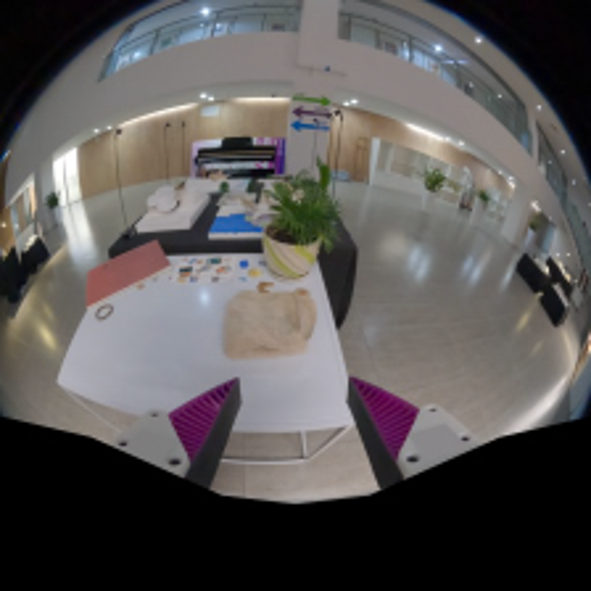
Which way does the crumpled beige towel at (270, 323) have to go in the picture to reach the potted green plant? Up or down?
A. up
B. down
A. up
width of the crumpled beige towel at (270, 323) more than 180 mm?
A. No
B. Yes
B. Yes
